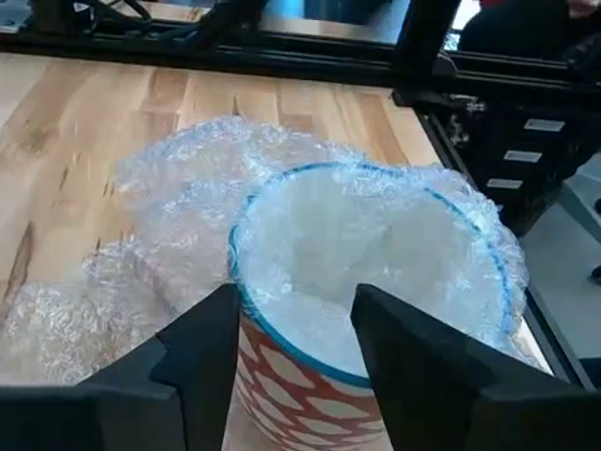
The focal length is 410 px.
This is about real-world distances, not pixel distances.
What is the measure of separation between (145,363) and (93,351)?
0.139 meters

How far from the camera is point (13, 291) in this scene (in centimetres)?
18.8

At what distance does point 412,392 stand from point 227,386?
3.6 centimetres

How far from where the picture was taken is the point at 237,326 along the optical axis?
0.090 meters

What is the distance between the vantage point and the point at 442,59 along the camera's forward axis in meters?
0.425

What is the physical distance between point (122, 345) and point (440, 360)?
0.156 meters

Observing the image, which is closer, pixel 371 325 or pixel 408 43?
pixel 371 325

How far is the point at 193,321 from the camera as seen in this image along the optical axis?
0.077 meters

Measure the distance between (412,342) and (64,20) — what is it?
0.427 meters

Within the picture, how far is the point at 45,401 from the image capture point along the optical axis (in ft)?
0.103

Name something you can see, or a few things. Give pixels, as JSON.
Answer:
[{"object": "mug", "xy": [292, 375]}]

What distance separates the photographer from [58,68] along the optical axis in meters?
0.333

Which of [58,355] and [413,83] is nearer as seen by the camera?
[58,355]

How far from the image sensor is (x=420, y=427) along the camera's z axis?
0.073 m

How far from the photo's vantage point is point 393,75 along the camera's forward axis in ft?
1.366

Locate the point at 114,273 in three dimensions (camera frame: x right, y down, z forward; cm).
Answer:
(-9.6, 2.5, 20.0)

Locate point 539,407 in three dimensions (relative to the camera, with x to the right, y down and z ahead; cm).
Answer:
(2.7, 2.0, 4.7)

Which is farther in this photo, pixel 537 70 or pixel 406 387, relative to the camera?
pixel 537 70
